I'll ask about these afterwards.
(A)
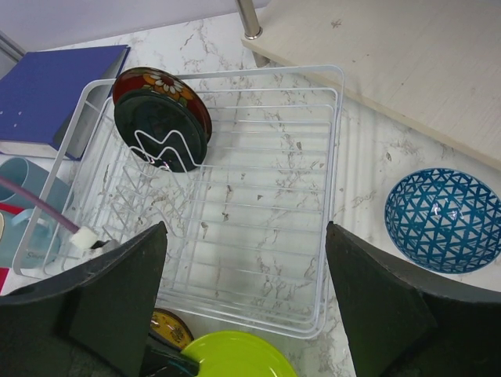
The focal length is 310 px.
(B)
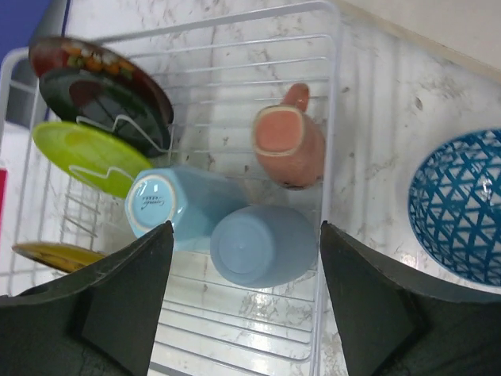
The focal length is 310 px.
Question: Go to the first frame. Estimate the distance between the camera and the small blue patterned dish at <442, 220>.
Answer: 14.5 inches

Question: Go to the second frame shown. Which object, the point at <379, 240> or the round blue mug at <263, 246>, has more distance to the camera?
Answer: the point at <379, 240>

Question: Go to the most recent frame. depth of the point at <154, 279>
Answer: 4.7 inches

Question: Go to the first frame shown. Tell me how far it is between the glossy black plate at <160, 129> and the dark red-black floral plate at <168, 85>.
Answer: 2.6 inches

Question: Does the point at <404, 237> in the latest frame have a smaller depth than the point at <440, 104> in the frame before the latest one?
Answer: yes

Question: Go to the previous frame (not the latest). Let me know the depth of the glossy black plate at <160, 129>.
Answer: 17.4 inches

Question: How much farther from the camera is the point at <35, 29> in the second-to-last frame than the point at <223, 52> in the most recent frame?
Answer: 13.0 inches

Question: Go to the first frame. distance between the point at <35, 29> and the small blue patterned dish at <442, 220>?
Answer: 36.5 inches

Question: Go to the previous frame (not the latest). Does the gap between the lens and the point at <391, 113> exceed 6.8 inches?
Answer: yes

